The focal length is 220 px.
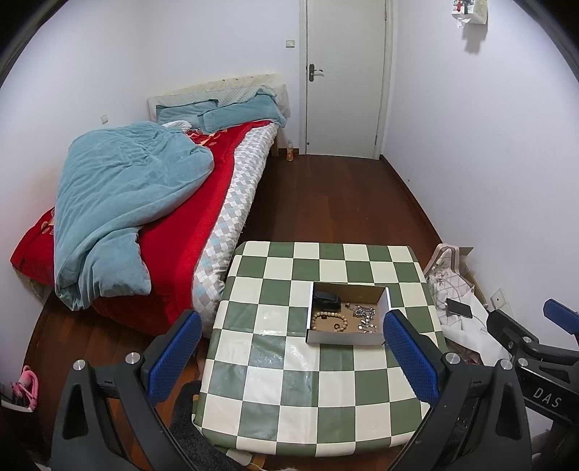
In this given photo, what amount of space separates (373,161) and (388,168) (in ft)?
0.883

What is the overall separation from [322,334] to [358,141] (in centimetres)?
232.6

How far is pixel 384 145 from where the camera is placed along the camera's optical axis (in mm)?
2145

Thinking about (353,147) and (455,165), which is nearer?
(455,165)

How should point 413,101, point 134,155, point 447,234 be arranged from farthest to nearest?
point 413,101
point 447,234
point 134,155

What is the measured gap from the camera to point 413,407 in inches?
12.78

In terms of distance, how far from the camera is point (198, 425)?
1.002ft

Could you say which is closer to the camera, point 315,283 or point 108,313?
point 315,283

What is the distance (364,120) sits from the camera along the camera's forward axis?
2011 mm

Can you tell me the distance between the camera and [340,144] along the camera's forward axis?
2248 mm

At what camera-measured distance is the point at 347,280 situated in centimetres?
58.1

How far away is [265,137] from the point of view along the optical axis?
1.435 m

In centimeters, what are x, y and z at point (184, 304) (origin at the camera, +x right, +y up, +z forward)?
(-29.2, -15.9, 54.2)

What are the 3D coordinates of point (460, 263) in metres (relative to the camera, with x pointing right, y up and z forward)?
(0.857, -0.092, 0.889)

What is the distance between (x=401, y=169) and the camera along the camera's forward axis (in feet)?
5.923

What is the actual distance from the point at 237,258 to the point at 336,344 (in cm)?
36.9

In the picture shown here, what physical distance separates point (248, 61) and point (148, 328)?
7.644 ft

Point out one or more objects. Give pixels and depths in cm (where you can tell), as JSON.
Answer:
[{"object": "green-and-white checkered table", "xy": [289, 391], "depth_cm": 37.6}, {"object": "bed", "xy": [152, 217], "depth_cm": 63.8}, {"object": "wooden bead bracelet", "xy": [329, 320]}, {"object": "black case", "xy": [326, 299], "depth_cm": 48.3}, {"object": "shallow white cardboard box", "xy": [343, 337], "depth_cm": 41.8}, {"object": "white door", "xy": [343, 72], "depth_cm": 165.8}]
